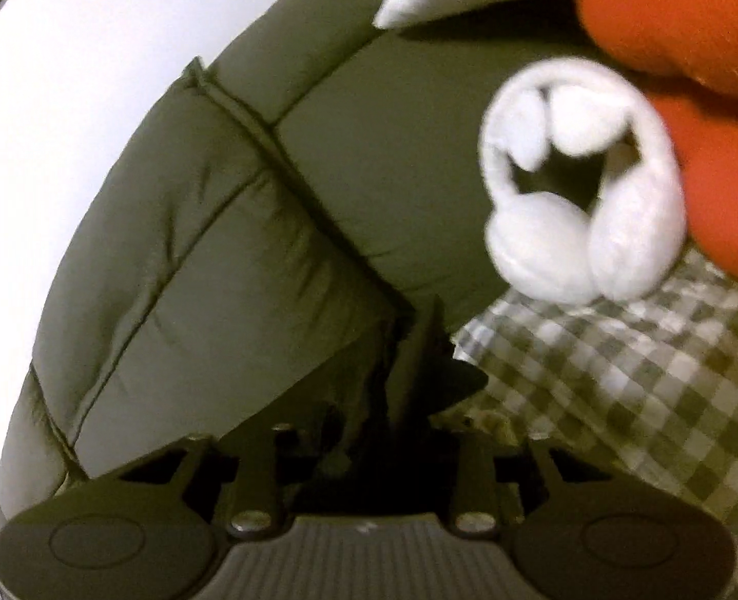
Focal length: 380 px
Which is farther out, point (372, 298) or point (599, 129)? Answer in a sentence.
It would be point (372, 298).
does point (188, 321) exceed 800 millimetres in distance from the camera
no
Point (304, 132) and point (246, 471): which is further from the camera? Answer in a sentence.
Point (304, 132) is more distant.
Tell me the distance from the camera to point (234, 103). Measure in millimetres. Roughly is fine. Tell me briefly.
Estimated at 339 millimetres.
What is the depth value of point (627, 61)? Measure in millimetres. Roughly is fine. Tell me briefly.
169 millimetres from the camera.
